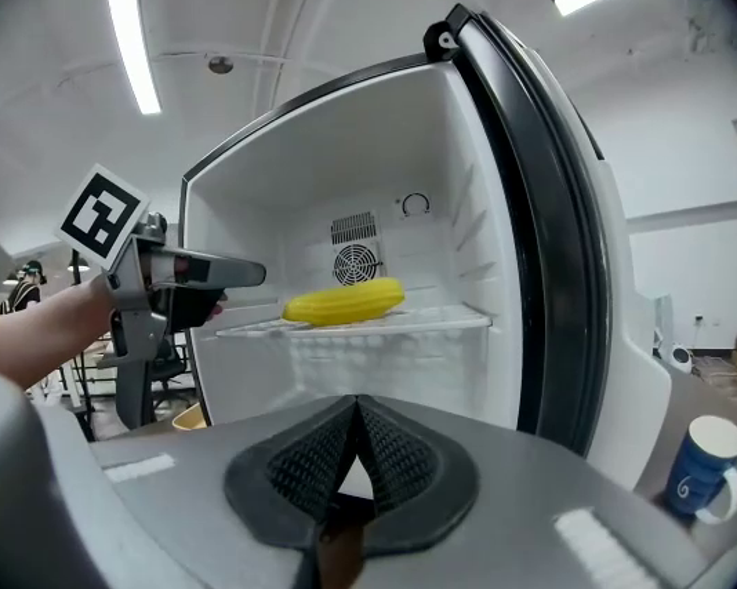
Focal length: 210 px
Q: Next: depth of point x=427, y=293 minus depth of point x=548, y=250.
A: around 25.4 cm
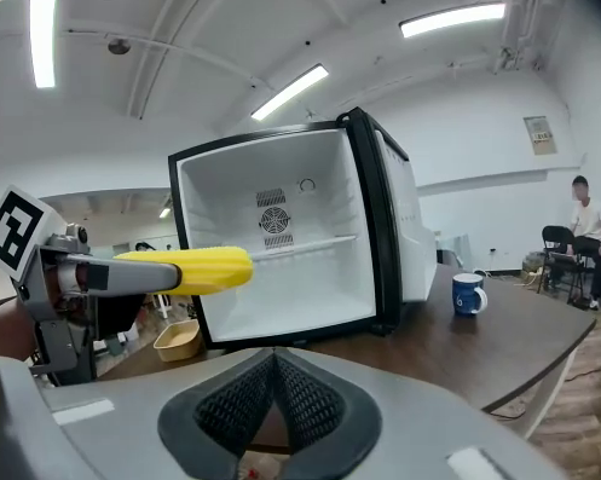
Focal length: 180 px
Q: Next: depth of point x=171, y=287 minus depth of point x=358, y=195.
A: around -25.5 cm
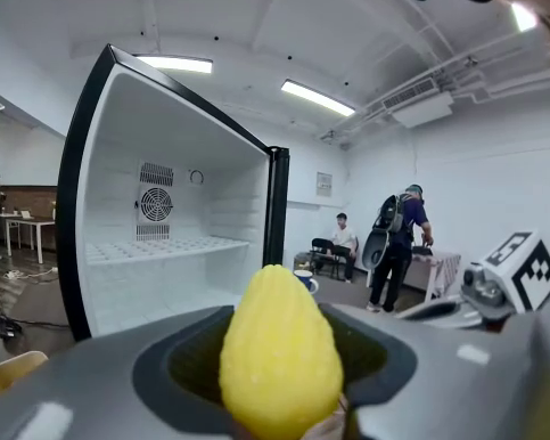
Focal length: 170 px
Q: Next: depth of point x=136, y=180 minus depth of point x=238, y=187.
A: around -15.4 cm
